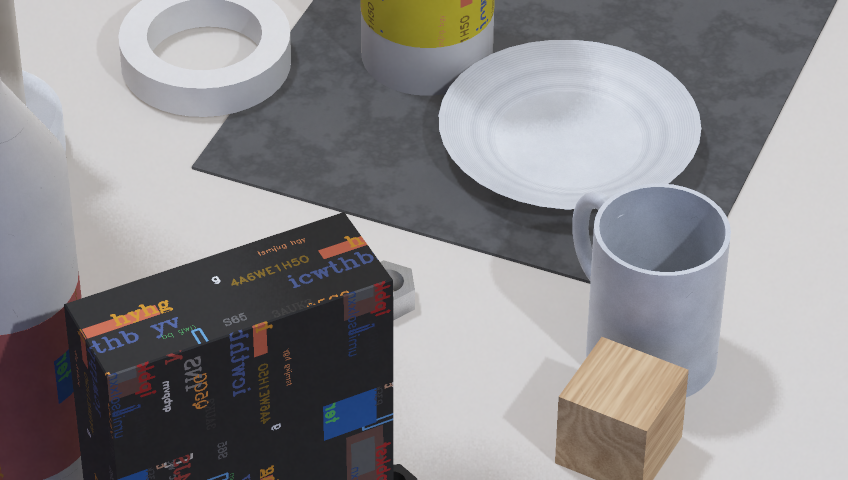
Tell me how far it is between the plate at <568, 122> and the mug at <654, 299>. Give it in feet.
0.9 feet
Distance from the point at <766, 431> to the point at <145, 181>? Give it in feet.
1.4 feet
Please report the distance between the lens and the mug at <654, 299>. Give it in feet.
5.2 feet
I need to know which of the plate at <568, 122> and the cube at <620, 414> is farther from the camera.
the plate
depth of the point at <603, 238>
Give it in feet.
5.4 feet
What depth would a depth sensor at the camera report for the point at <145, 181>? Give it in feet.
5.9 feet
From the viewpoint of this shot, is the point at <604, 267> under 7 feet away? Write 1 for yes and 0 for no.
1
